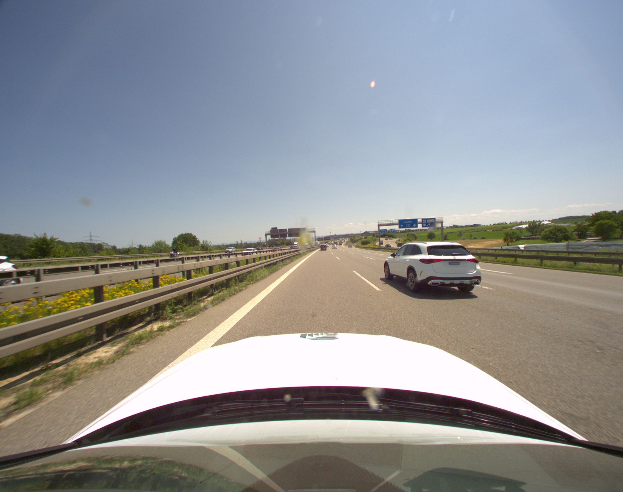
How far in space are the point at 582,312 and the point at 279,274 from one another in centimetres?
1097

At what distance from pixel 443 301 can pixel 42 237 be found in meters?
41.8

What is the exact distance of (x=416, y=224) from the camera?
6463cm

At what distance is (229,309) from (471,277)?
5903 millimetres

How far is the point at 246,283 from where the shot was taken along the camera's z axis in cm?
930

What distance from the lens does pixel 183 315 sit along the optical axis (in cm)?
533

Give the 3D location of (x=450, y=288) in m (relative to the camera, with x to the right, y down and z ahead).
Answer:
(3.24, 1.05, 5.61)

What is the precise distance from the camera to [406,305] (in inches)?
233

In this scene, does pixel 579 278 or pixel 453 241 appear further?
pixel 579 278

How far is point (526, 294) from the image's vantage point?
6986mm

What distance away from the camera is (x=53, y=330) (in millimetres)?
2957

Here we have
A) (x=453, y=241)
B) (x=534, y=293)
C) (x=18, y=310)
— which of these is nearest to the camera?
(x=18, y=310)

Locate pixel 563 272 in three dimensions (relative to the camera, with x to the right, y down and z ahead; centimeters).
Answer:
(1313, 143, 1234)

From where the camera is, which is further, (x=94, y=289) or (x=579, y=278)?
(x=579, y=278)

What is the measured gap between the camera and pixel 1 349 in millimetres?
2405

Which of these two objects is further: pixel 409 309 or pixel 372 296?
pixel 372 296

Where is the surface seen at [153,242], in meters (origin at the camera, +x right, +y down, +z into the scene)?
(-34.84, -0.46, 50.11)

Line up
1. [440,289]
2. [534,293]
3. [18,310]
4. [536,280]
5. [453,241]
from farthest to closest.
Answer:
[536,280] > [534,293] > [453,241] > [440,289] > [18,310]

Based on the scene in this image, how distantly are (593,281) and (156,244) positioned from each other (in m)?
60.4

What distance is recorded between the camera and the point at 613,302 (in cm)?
587

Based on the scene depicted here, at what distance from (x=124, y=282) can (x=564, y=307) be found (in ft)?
31.3

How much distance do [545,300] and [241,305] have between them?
26.4 ft

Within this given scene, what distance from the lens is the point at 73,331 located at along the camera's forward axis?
310cm
